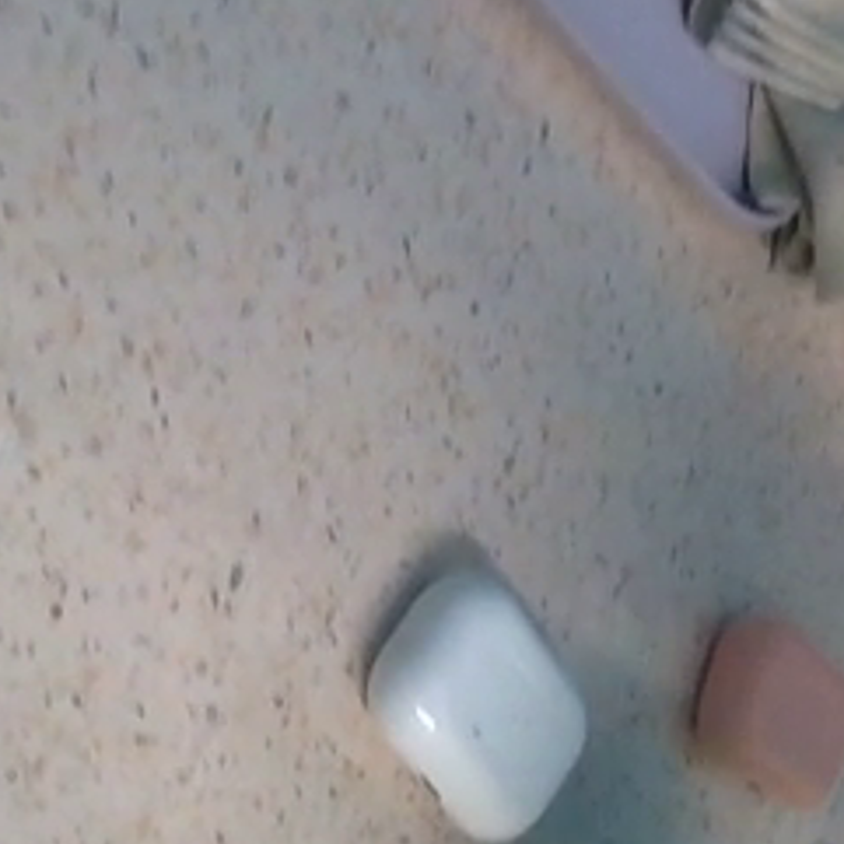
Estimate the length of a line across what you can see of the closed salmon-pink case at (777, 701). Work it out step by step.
Physical span ≈ 4.6 cm
Endpoints: (746, 787), (803, 632)
Span in pixels = sqrt((803 - 746)^2 + (787 - 632)^2) = 165 px
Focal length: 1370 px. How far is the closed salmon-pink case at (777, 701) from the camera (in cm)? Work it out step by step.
Depth = focal length * physical span / span in pixels = 1370 * 4.6 / 165 = 38.2 cm
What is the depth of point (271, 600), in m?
0.288
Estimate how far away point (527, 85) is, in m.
0.341
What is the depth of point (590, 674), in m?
0.356
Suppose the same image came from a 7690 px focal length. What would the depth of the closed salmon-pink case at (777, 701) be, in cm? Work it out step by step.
Depth = focal length * physical span / span in pixels = 7690 * 4.6 / 165 = 214.4 cm
